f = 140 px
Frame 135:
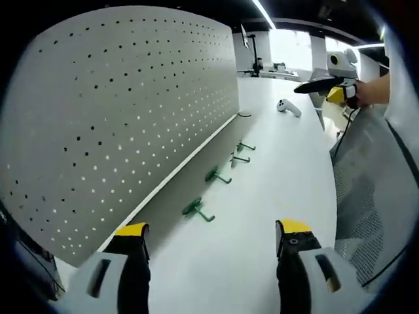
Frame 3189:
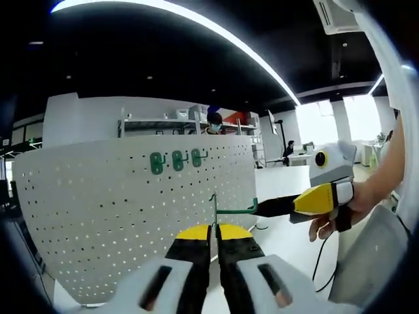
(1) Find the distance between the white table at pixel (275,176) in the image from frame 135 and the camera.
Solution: Estimated at 26.2 cm.
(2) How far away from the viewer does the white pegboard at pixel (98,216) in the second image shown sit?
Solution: Roughly 17.2 cm from the viewpoint.
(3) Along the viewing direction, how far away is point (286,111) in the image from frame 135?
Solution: 52.5 cm.
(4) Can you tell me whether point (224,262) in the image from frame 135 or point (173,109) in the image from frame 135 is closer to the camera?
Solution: Point (224,262) in the image from frame 135.
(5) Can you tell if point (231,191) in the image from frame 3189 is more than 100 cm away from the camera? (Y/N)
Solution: N
